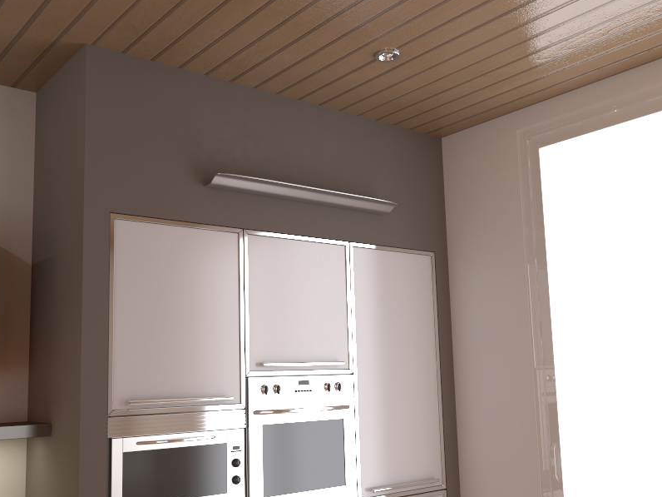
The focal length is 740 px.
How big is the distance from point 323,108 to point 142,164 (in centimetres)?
103

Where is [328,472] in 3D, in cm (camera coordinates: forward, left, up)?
(327, 1, -100)

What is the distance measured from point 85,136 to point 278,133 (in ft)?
2.98

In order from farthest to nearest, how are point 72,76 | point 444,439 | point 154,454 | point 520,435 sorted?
point 444,439 > point 520,435 > point 72,76 > point 154,454

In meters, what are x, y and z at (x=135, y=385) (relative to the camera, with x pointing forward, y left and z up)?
(2.78, 0.74, -0.52)

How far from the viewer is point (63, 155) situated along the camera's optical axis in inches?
117

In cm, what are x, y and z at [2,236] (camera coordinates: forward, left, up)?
(314, 139, 5)

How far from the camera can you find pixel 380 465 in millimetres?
3485

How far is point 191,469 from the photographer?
287 centimetres

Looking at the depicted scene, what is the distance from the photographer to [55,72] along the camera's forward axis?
10.2 ft

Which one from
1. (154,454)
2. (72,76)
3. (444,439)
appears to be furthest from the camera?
(444,439)

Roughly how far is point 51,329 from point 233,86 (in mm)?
1284

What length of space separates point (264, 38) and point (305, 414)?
1592 millimetres

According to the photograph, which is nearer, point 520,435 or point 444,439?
point 520,435

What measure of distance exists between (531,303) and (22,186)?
7.87 ft

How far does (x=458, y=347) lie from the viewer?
389 centimetres

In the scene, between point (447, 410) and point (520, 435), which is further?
point (447, 410)

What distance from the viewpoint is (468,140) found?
3965 millimetres

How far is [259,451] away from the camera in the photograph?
10.1ft

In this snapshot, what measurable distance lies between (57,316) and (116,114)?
82 cm

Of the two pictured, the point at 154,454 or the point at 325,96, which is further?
the point at 325,96

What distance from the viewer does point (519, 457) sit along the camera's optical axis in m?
3.52

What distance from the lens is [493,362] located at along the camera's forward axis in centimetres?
370
